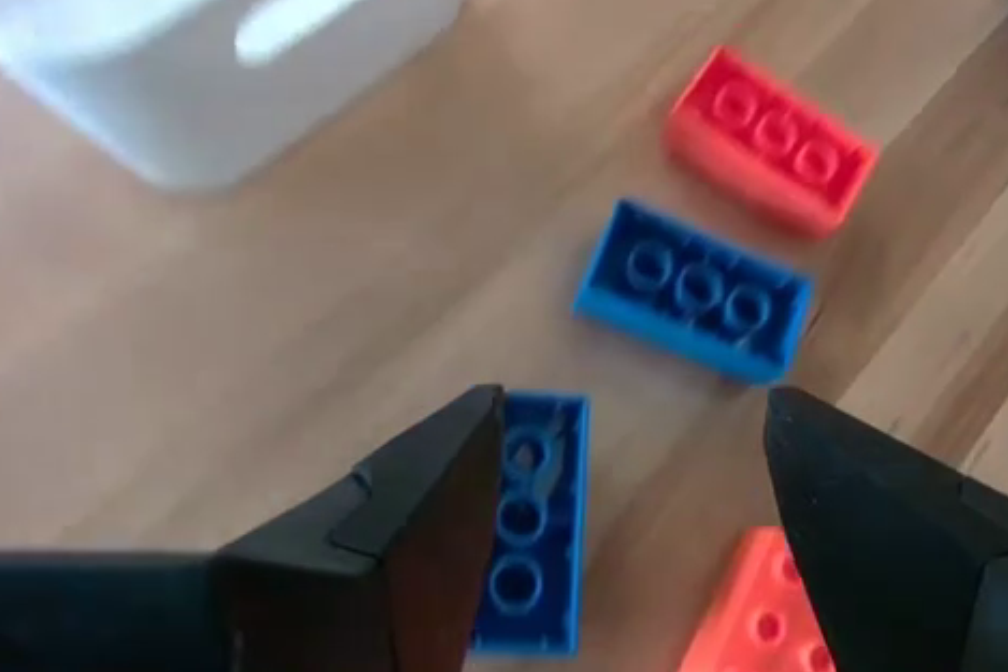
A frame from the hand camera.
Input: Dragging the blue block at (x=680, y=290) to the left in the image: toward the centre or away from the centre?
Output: toward the centre
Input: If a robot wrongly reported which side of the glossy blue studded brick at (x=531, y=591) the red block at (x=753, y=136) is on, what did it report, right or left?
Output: left
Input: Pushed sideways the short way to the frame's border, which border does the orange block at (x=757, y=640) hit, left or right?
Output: right
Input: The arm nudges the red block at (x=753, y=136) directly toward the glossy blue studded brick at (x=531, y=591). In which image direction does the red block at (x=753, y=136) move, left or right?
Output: left
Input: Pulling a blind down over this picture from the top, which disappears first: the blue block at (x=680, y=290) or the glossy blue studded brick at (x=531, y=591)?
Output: the blue block
